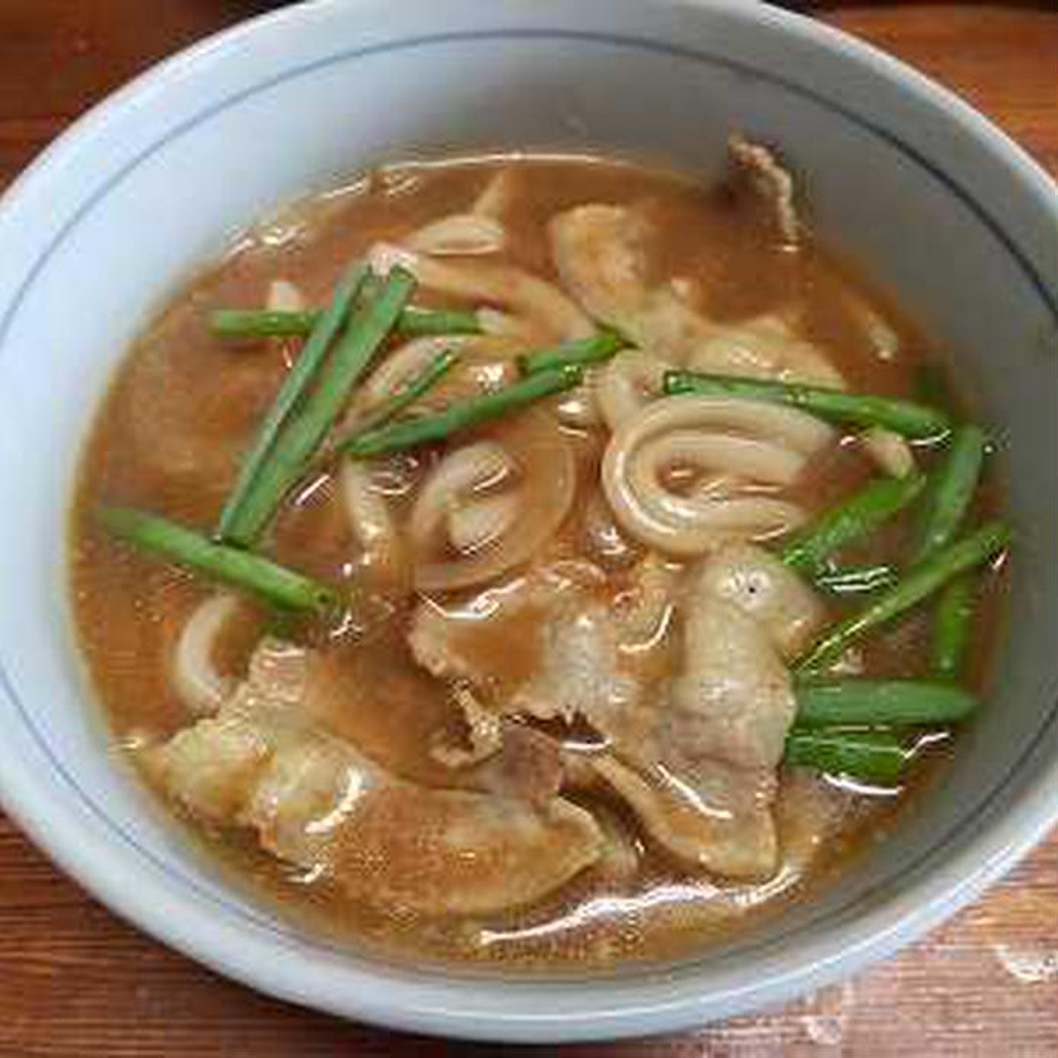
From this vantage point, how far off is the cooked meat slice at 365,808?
Roughly 39.5 cm.
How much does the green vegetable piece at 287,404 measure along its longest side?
close to 5.1 cm
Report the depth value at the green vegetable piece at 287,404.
43.9 cm.
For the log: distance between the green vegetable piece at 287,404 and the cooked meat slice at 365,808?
approx 7.8 cm
